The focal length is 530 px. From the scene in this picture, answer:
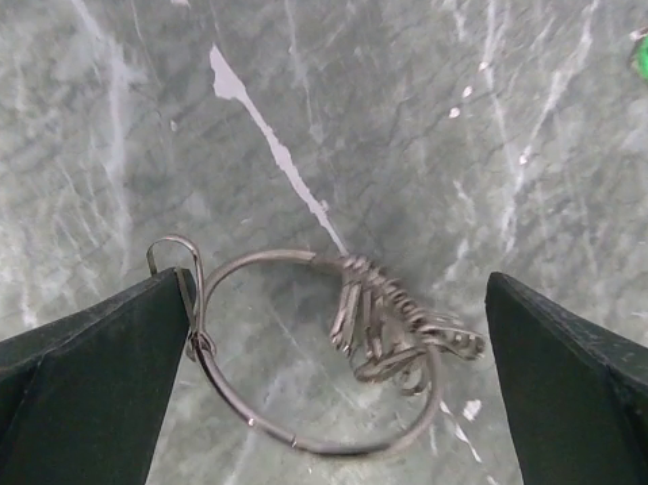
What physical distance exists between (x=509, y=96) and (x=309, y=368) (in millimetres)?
138

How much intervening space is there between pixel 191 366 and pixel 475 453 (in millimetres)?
118

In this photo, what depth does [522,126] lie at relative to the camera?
21.6 cm

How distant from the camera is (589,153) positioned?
219 millimetres

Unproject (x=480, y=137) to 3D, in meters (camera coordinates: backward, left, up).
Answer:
(-0.214, -0.065, 0.044)

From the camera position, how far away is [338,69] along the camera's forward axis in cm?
20.7

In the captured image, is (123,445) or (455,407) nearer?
(123,445)

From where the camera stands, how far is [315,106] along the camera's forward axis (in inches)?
8.13

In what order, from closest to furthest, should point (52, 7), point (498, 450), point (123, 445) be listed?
point (123, 445) < point (52, 7) < point (498, 450)

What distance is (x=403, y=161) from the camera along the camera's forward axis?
21.0 centimetres

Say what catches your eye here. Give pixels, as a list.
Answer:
- keyring (283, 253)

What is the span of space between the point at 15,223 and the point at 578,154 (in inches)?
8.76

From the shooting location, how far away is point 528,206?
0.216 metres

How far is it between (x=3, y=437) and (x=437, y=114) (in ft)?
0.589

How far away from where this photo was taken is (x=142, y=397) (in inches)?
4.88

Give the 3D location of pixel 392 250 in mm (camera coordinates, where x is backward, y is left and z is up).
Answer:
(-210, -28, -3)

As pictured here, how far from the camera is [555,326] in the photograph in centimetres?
10.3

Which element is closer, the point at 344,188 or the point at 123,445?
the point at 123,445
